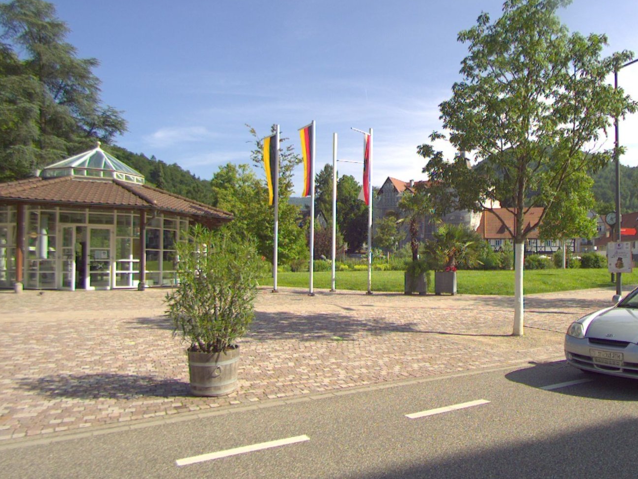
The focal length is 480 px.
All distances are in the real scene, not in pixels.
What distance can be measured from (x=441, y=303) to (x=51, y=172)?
18.6 meters

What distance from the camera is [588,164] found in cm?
946

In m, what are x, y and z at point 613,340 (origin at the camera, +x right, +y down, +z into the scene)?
(3.76, 1.23, 5.73)

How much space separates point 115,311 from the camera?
12.4m

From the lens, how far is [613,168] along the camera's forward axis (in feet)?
43.6

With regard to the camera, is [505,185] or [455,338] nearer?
[455,338]

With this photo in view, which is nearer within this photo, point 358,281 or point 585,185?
point 358,281

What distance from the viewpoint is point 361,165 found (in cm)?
2157

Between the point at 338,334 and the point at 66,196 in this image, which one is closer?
the point at 338,334

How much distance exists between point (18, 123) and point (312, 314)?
30.3 m

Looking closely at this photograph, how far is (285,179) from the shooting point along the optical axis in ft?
96.1

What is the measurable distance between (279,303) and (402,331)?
5409mm

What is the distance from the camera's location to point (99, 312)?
40.7 feet

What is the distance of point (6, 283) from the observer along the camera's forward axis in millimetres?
21250

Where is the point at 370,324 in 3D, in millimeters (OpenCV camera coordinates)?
(1155, 1828, 10694)

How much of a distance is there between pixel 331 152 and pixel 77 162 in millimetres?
11291

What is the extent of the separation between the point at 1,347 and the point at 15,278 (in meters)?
13.0

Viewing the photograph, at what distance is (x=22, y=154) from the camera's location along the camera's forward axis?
3357 centimetres

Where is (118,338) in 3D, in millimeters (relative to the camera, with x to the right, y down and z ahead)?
(-3577, 1718, 9216)

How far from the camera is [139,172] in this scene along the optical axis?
980 inches

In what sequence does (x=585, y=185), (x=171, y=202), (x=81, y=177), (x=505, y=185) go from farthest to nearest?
(x=585, y=185), (x=81, y=177), (x=171, y=202), (x=505, y=185)

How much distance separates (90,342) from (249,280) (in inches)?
164

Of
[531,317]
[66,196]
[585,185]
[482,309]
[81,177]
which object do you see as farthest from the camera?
[585,185]
